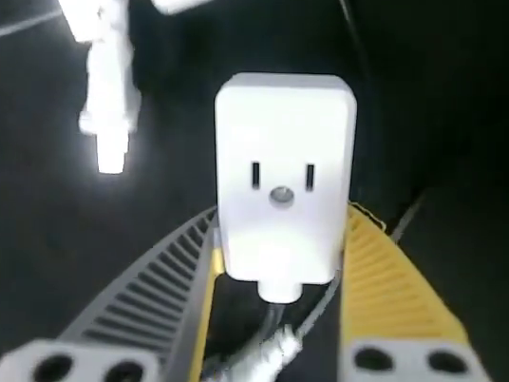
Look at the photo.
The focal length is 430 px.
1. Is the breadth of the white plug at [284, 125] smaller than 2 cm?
no
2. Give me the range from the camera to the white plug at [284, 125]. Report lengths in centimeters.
10.3 cm
